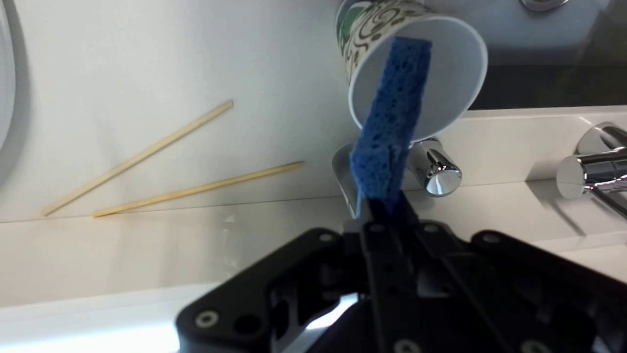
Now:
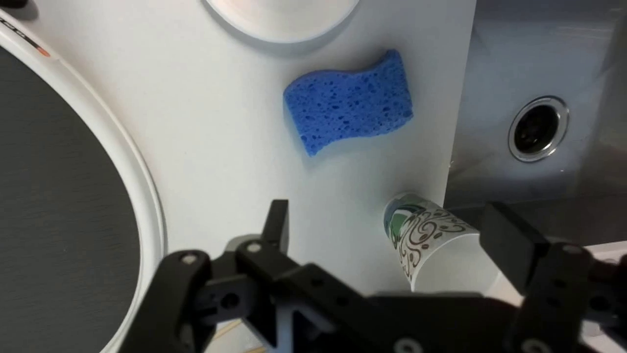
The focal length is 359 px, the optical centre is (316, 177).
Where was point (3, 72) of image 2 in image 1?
out of view
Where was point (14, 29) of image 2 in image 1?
out of view
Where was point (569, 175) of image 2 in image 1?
[581, 40]
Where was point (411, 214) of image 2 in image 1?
[370, 5]
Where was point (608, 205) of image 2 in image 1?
[616, 79]
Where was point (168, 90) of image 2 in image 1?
out of view
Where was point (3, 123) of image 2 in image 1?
out of view
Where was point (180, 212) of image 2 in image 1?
out of view
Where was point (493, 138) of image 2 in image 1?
out of view
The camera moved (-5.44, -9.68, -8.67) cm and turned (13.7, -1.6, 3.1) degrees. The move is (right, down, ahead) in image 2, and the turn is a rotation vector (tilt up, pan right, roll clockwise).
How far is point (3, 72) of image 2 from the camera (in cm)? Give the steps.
In image 1: out of view, so can't triangulate
Depth by eye: about 26.6 cm
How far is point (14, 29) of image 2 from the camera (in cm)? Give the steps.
In image 1: out of view, so can't triangulate
Depth by eye: about 25.8 cm
